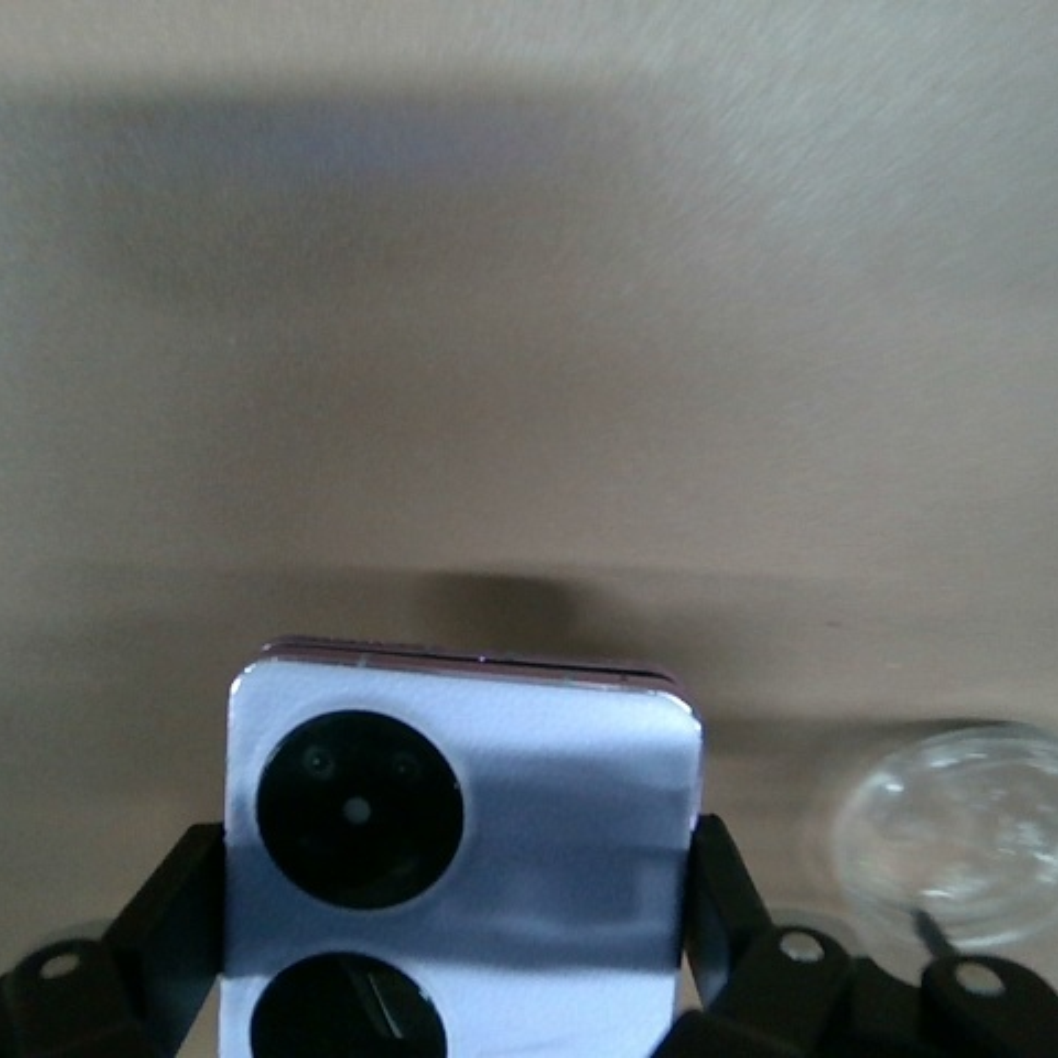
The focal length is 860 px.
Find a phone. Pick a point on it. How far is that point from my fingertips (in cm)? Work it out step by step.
Where the fingertips would meet: pixel (456, 843), depth ≈ 16.4 cm
Phone: pixel (459, 827), depth ≈ 13.4 cm
Ahead = object depth − fingertip depth = 13.4 − 16.4 = -3.0 cm
Right of the fingertips ≈ 0.3 cm
Down from the fingertips ≈ -1.3 cm
Straight-line distance = √(ahead² + right² + down²) = √((-3.0)² + 0.3² + (-1.3)²) = 3.3 cm
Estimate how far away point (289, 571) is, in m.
0.168
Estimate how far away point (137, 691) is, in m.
0.181
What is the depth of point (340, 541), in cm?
16.5
